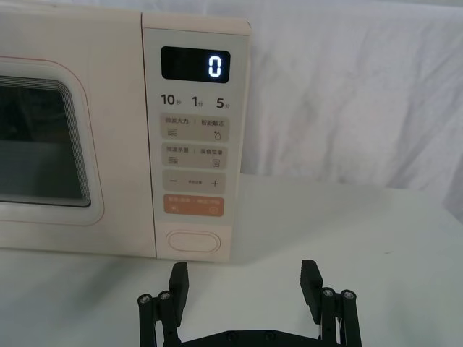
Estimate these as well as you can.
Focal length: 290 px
Operator: Give me a length estimate for the orange key.
A. 12.7 centimeters
B. 3.3 centimeters
C. 1.7 centimeters
D. 6.5 centimeters
Robot: D
Operator: Is the black display small enough across to fit a 6.4 centimeters opening?
A. Yes
B. No
Robot: A
Operator: Need depth of the control panel from the camera.
A. 18.6 centimeters
B. 27.9 centimeters
C. 8.3 centimeters
D. 12.4 centimeters
Robot: B
Operator: How long is the black display from one end to the other?
A. 5.8 centimeters
B. 3.5 centimeters
Robot: A
Operator: Actual length of the cream button, please.
A. 10.3 centimeters
B. 6.4 centimeters
C. 27.2 centimeters
D. 16.8 centimeters
Robot: B
Operator: Which is closer to the camera if you compare the black display and the cream button?
A. the black display
B. the cream button
Robot: A
